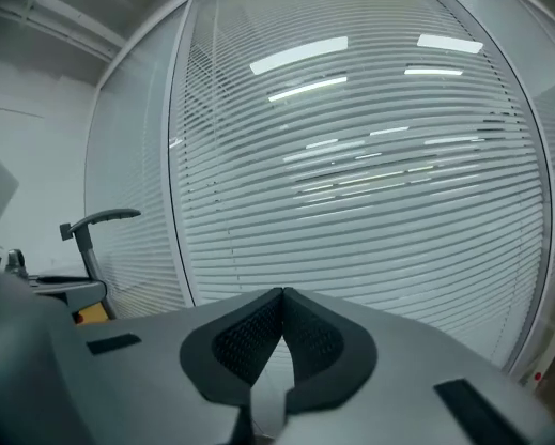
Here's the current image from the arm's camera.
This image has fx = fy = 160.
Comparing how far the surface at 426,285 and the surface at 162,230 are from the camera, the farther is the surface at 162,230.
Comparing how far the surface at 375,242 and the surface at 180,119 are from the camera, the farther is the surface at 180,119.
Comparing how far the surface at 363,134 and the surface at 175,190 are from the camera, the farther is the surface at 175,190.
